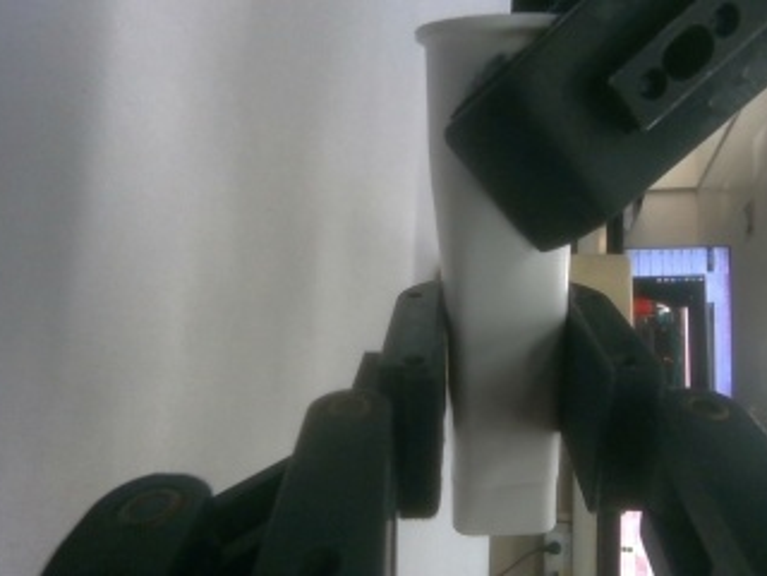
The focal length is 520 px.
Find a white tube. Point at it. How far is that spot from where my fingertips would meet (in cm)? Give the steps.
Where the fingertips would meet: pixel (493, 318), depth ≈ 11.2 cm
White tube: pixel (504, 279), depth ≈ 8.2 cm
Forward = object depth − fingertip depth = 8.2 − 11.2 = -3.0 cm
Right of the fingertips ≈ -0.1 cm
Down from the fingertips ≈ -0.8 cm
Total distance = √(forward² + right² + down²) = √((-3.0)² + (-0.1)² + (-0.8)²) = 3.1 cm
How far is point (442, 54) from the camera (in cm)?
7.2
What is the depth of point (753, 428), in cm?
6.4
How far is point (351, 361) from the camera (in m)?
0.209
